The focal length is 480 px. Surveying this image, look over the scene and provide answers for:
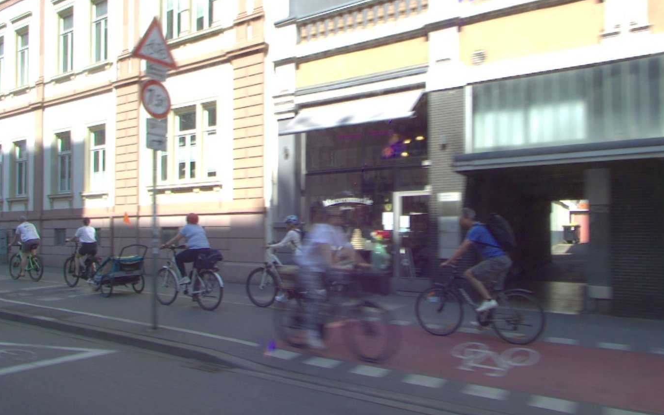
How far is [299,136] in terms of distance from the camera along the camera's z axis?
1195cm

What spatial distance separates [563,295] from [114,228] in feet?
43.2

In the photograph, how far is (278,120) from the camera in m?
12.1

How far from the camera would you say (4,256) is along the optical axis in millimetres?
18715

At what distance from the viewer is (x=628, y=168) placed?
807 cm

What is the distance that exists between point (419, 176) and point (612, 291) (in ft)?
28.3

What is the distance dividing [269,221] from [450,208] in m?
4.74

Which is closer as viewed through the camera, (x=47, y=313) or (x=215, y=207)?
(x=47, y=313)

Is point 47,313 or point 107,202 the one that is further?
point 107,202

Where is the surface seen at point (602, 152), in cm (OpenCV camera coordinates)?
(417, -82, 744)

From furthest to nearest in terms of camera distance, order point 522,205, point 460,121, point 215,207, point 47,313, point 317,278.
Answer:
point 522,205
point 215,207
point 460,121
point 47,313
point 317,278

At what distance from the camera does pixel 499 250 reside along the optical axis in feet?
21.2

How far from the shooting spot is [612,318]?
26.2ft

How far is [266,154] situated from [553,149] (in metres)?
6.99

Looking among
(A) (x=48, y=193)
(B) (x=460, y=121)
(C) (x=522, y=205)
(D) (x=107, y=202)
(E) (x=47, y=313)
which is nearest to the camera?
(E) (x=47, y=313)

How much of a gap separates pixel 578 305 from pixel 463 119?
13.9 feet

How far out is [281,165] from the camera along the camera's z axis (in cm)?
1198

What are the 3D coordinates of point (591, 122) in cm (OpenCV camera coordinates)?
(447, -140, 834)

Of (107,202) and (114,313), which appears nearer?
(114,313)

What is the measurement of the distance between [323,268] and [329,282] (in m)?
0.19

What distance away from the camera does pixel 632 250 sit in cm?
798

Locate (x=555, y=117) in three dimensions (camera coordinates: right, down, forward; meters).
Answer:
(4.13, -1.59, 8.96)

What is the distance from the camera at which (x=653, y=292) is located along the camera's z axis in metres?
7.81
